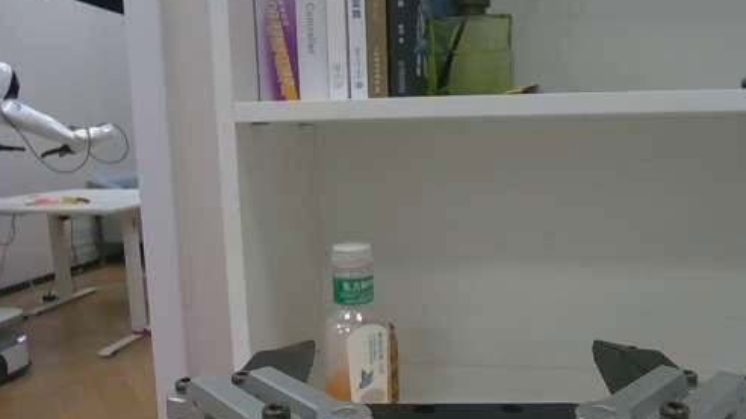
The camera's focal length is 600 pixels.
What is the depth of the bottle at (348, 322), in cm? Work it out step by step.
Real size ≈ 6.0 cm
Edges: (326, 322), (386, 322)
Apparent size = 386 − 326 = 60 px
Distance from the camera = focal length × real size ÷ apparent size = 600 × 6.0 ÷ 60 = 60.0 cm
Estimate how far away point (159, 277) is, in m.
0.850
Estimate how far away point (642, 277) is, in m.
0.761
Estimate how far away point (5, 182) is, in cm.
403.4
